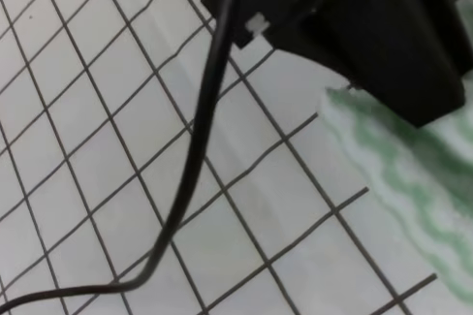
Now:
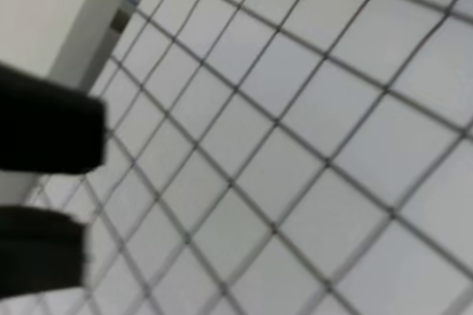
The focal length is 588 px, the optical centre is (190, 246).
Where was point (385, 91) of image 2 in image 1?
out of view
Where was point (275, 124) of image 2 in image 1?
out of view
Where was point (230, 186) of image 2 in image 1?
out of view
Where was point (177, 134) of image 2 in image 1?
out of view
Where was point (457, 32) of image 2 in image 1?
out of view
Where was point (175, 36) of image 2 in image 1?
out of view
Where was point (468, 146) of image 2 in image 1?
out of view
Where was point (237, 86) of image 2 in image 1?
out of view
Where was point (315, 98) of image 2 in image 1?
out of view
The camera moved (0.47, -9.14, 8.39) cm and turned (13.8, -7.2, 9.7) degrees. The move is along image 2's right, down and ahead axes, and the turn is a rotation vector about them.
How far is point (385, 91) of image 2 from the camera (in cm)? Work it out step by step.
Same point in image 1: out of view, so can't triangulate
Estimated depth ≈ 27.8 cm
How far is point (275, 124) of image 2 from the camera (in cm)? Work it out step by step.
Same point in image 1: out of view, so can't triangulate
Estimated depth ≈ 32.1 cm
